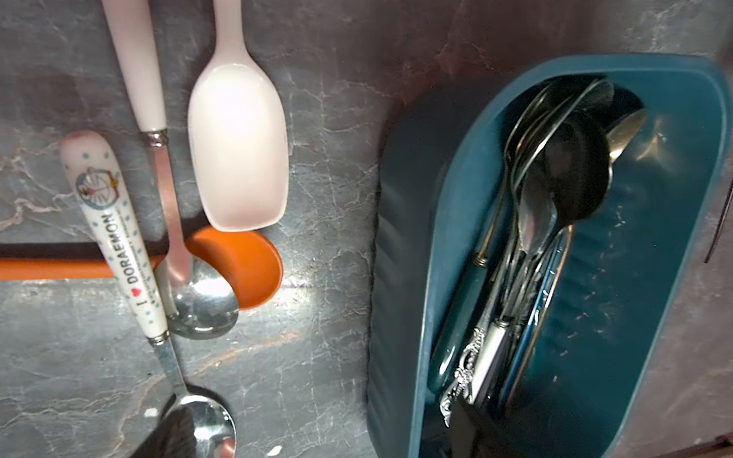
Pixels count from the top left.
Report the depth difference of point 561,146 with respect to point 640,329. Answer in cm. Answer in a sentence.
My estimate is -4.3 centimeters.

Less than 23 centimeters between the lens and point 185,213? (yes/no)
yes

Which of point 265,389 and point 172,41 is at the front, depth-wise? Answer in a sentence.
Point 172,41 is nearer.

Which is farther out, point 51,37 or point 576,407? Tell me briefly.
point 576,407

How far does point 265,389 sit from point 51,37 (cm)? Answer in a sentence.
I'd say 17.8 centimeters.

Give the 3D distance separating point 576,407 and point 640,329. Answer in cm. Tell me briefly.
About 7.3 centimeters.

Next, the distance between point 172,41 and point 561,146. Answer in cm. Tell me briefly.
18.2 centimeters or so.

